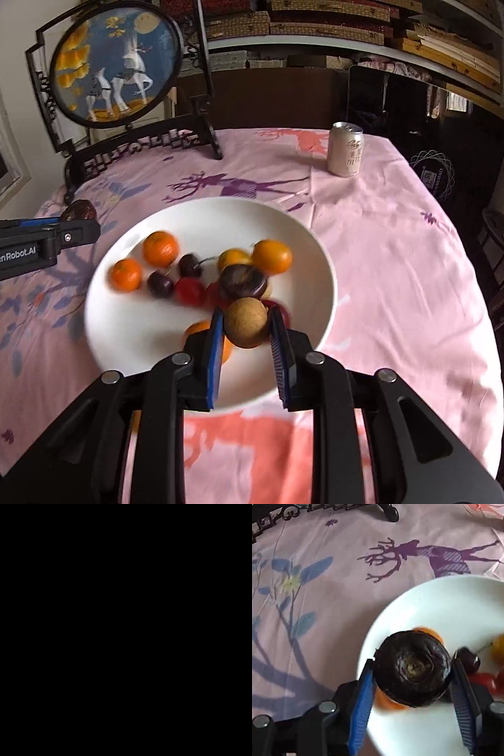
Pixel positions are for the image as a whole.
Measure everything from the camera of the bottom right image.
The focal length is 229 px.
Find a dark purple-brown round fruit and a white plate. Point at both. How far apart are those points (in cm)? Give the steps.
Dark purple-brown round fruit: pixel (412, 682), depth ≈ 10.4 cm
White plate: pixel (449, 601), depth ≈ 27.6 cm
Gap in the image plane ≈ 6.2 cm
Depth gap = 27.6 - 10.4 = 17.2 cm
Straight-line distance = sqrt(gap in the image plane^2 + depth gap^2) = sqrt(6.2^2 + 17.2^2) = 18.3 cm
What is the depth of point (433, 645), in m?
0.12
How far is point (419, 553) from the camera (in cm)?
35.4
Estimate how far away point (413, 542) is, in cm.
37.3
